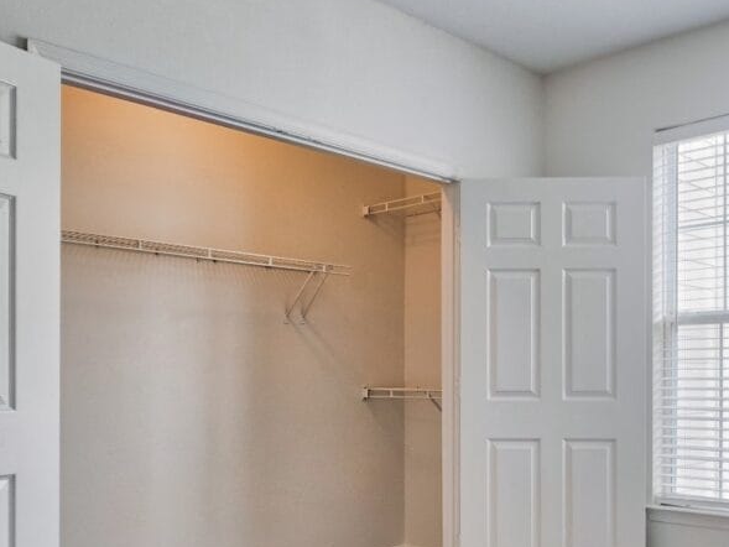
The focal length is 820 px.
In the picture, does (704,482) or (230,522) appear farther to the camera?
(230,522)

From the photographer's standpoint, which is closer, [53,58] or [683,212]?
[53,58]

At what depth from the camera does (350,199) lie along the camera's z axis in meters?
4.92

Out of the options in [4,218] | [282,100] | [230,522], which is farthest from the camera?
[230,522]

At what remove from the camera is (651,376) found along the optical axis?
3.57 metres

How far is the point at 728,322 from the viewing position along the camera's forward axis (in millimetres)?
3380

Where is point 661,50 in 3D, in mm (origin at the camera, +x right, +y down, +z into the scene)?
(1385, -1030, 3771)

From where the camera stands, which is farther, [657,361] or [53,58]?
[657,361]

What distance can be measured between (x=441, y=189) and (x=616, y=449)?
1.57 m

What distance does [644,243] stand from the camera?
11.8 ft

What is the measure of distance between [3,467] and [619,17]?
290 cm

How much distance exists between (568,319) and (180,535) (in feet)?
6.88

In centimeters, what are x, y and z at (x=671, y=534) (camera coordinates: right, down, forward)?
(139, 118, 344)

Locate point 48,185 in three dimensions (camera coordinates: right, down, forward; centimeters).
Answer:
(-86, -23, 264)

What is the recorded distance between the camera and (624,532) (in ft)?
11.3

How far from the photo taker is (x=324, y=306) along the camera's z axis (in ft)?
15.5

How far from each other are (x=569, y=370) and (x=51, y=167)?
217 cm

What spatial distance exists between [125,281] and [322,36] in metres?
1.46

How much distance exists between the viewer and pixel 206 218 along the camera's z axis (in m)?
4.34

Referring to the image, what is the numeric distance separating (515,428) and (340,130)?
4.86ft

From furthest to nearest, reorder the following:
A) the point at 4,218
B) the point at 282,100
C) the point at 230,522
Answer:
the point at 230,522 > the point at 282,100 > the point at 4,218

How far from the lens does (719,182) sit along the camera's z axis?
3.51 m

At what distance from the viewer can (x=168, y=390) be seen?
4110 mm
